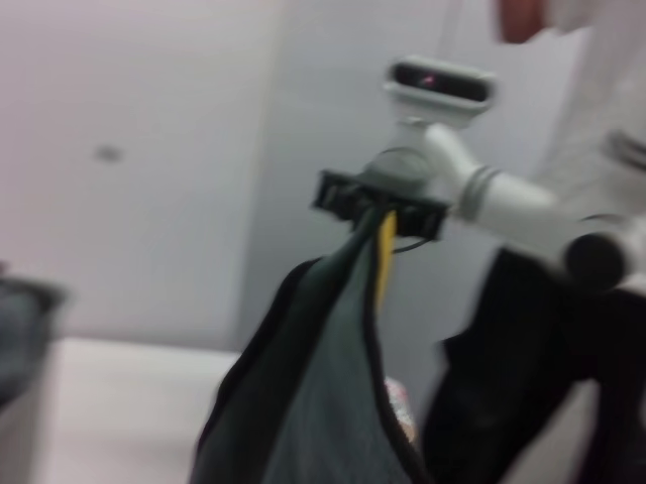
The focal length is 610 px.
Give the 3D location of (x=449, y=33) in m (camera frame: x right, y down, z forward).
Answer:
(0.290, -0.461, 1.348)

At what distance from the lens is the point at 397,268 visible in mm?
1486

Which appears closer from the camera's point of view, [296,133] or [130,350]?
[130,350]

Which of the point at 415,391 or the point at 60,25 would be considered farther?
the point at 415,391

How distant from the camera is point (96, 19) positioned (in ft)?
2.597

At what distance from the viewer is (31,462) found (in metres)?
0.478

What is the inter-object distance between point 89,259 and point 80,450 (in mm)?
309

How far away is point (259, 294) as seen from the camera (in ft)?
4.775

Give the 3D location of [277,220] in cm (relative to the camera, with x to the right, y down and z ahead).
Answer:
(-9.0, -5.8, 141.0)

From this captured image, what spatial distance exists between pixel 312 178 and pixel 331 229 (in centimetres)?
12.8

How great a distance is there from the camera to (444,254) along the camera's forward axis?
4.900ft

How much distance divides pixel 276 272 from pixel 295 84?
1.415ft

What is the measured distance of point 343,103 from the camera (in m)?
1.351

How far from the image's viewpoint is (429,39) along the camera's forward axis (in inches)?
52.90

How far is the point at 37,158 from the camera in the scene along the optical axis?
2.725 ft

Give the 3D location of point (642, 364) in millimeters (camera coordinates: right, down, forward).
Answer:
(463, 170, 881)

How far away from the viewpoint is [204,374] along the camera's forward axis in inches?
32.02

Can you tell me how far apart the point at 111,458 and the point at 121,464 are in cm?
1.6

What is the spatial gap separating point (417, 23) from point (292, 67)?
285mm

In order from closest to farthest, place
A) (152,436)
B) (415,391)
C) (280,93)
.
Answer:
(152,436)
(280,93)
(415,391)

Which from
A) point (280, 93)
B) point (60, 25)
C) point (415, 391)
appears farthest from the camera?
point (415, 391)

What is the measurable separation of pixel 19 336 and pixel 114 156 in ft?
1.471
